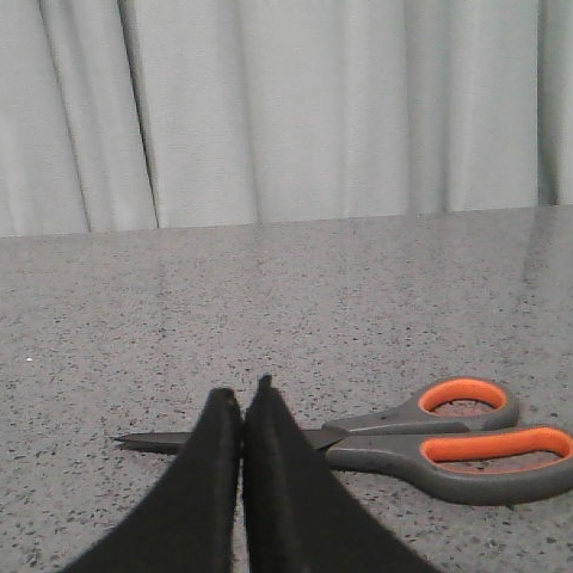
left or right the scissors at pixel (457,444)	right
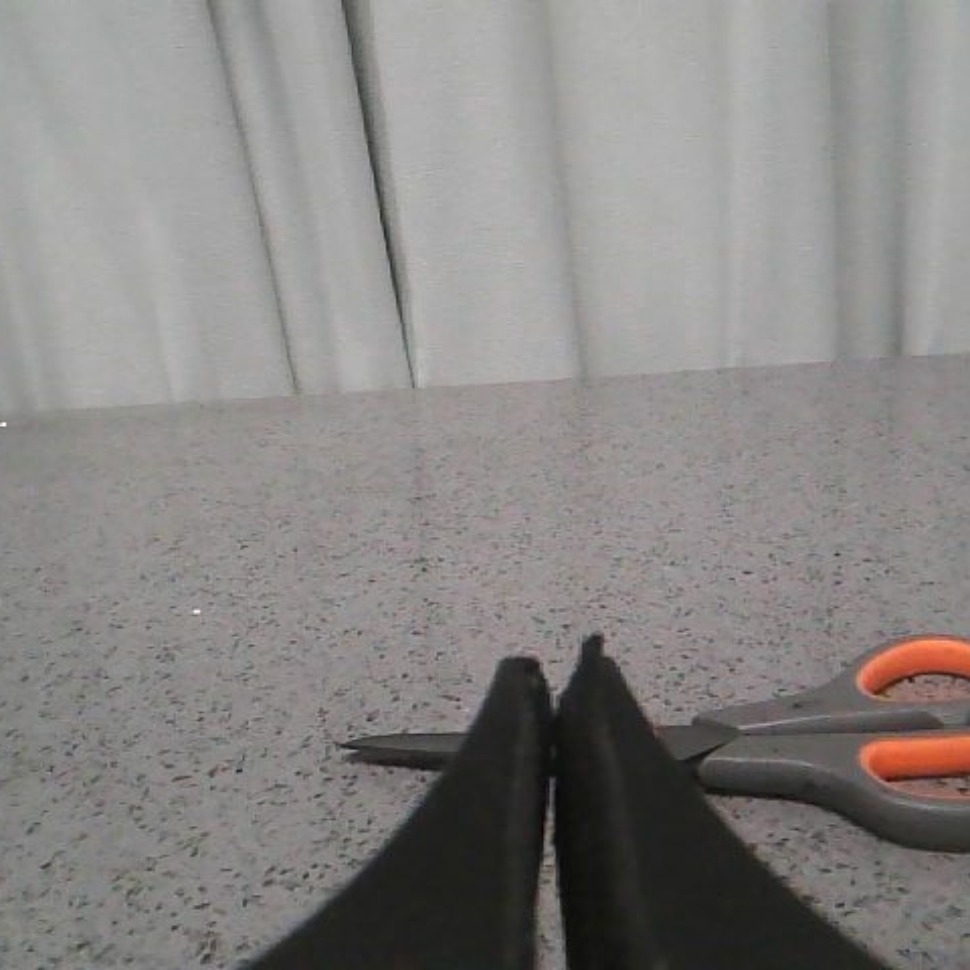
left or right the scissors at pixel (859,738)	right
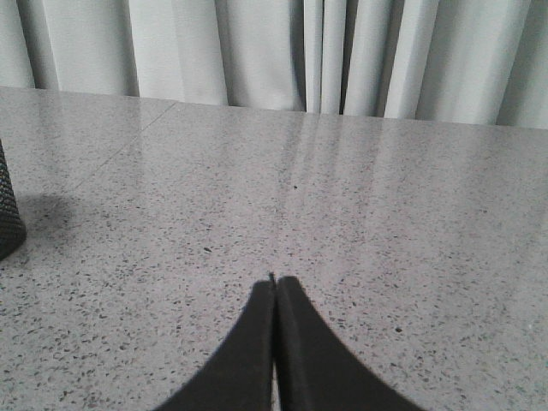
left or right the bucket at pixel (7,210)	left
